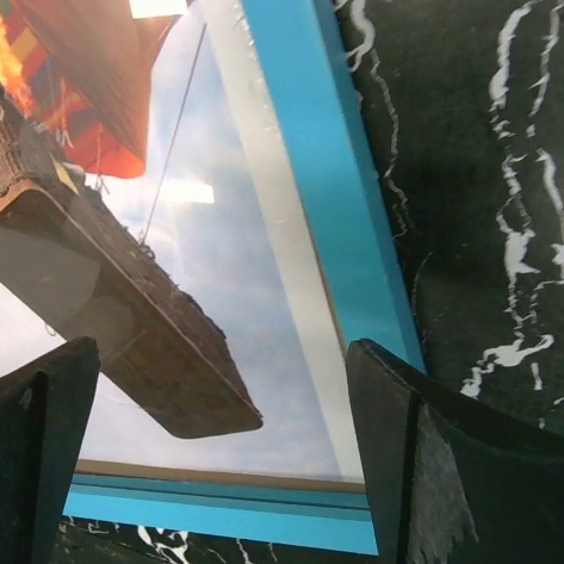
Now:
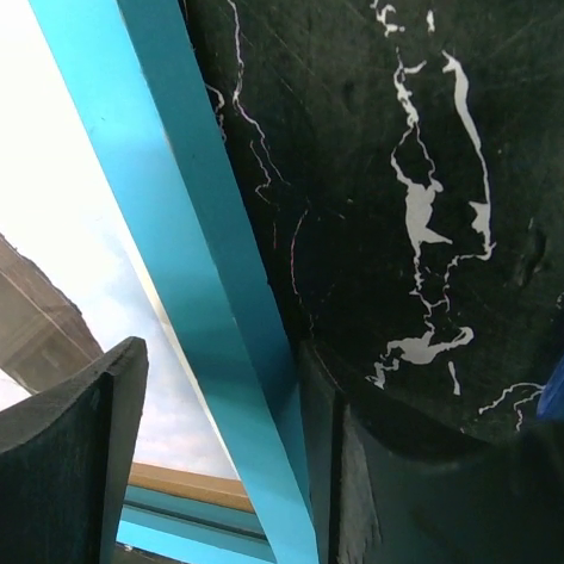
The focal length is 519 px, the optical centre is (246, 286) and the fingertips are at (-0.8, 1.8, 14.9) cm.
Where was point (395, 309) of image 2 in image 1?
[492, 323]
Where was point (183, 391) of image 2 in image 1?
[306, 401]
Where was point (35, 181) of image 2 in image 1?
[210, 232]
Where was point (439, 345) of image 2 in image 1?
[526, 350]
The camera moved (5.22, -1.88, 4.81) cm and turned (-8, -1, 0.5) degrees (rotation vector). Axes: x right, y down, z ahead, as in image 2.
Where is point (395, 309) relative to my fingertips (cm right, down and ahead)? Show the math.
In image 1: (492, 323)
Lens distortion: small
Corrected for the turn = (492, 323) rotated by (8, 1, -0.5) degrees = (503, 248)
Disparity in x = 503 − 395 = 108 px
Pixels from centre = 503 − 246 = 257 px
Depth = (focal length × move right − pixels from centre × move ahead) / disparity = (519 × 5.22 − 257 × 4.81) / 108 = (2709.18 − 1236.17) / 108 = 1473.01 / 108 = 13.6 cm
Right of the camera = (x − centre x) × depth / focal length = (395 − 246) × 13.6 / 519 = 3.9 cm
Down from the camera = (y − centre y) × depth / focal length = (309 − 286) × 13.6 / 519 = 0.6 cm
Offset = (right, down, depth) − fingertips = (3.9, 0.6, 13.6) − (-0.8, 1.8, 14.9) = (4.7, -1.2, -1.3) cm
Between the fingers? maybe
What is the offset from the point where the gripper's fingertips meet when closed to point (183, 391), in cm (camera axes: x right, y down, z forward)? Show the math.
In image 1: (306, 401)
Lens distortion: small
Corrected for the turn = (306, 401) rotated by (8, 1, -0.5) degrees = (315, 326)
Disparity in x = 315 − 183 = 132 px
Pixels from centre = 315 − 246 = 69 px
Depth = (focal length × move right − pixels from centre × move ahead) / disparity = (519 × 5.22 − 69 × 4.81) / 132 = (2709.18 − 331.89) / 132 = 2377.29 / 132 = 18.0 cm
Right of the camera = (x − centre x) × depth / focal length = (183 − 246) × 18.0 / 519 = -2.2 cm
Down from the camera = (y − centre y) × depth / focal length = (391 − 286) × 18.0 / 519 = 3.6 cm
Offset = (right, down, depth) − fingertips = (-2.2, 3.6, 18.0) − (-0.8, 1.8, 14.9) = (-1.4, 1.8, 3.1) cm
Between the fingers? no
